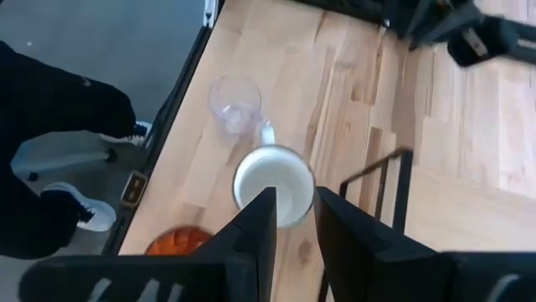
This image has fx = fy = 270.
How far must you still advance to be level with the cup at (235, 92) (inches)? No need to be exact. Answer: Roughly 15 inches.
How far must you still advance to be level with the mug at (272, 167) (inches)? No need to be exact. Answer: Roughly 8 inches.
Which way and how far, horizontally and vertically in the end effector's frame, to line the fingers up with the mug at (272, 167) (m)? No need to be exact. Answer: To center the mug at (272, 167) on the tool axis, the gripper moves 0.01 meters to the left and 0.07 meters down.
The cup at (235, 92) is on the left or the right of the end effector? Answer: It's left for the cup at (235, 92).
